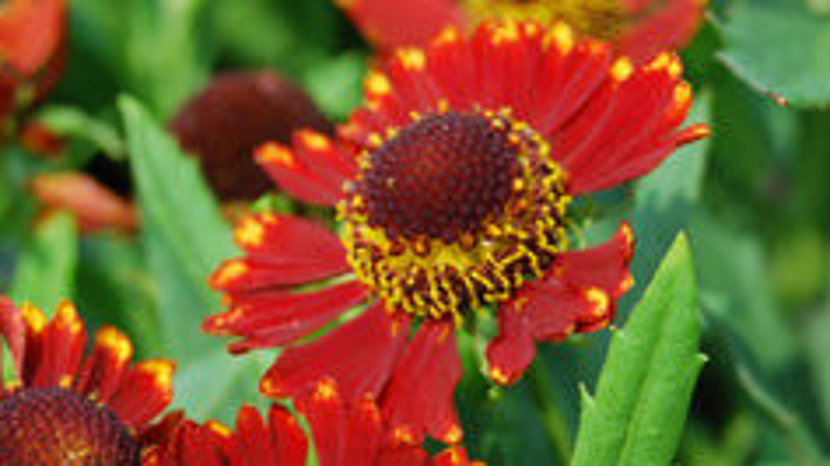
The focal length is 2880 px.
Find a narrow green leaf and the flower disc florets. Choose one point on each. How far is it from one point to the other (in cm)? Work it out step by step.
Narrow green leaf: at (635, 415), depth ~ 27.4 cm
Flower disc florets: at (453, 211), depth ~ 27.7 cm
Offset across the image ~ 2.6 cm
Depth offset = 27.7 - 27.4 = 0.3 cm
Total distance = sqrt(offset across the image**2 + depth offset**2) = sqrt(2.6**2 + 0.3**2) = 2.6 cm
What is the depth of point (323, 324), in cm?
28.6
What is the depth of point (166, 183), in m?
0.323
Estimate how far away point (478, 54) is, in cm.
30.3
